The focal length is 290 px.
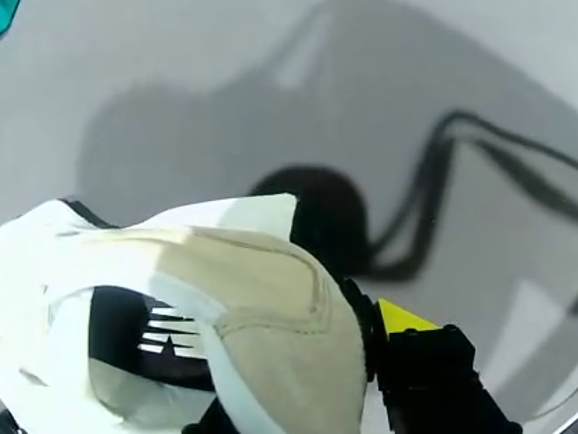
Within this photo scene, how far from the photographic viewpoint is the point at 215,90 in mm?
160

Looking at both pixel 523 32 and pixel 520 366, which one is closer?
pixel 523 32

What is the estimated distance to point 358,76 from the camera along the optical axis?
15.9 cm

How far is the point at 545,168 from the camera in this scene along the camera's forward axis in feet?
0.526

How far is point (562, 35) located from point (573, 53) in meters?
0.022

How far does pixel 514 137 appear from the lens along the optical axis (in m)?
0.159

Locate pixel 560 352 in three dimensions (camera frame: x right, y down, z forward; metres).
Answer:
(0.255, 0.147, 0.173)

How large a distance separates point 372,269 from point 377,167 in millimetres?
61

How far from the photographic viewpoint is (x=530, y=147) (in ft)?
0.523

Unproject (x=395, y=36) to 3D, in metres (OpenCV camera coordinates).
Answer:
(0.064, -0.118, 0.156)

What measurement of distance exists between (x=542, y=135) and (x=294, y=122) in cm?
19.2

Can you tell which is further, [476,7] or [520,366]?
[520,366]

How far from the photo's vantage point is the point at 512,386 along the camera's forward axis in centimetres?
17.5

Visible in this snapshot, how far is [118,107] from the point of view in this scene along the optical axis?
16.2cm

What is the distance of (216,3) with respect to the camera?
15.6 centimetres

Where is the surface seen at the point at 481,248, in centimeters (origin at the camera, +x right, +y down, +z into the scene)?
(12.7, 2.4, 16.5)

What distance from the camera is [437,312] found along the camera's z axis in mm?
168

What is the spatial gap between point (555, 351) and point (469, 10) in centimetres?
32.2

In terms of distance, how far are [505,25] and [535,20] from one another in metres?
0.053

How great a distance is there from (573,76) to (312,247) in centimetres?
28.7
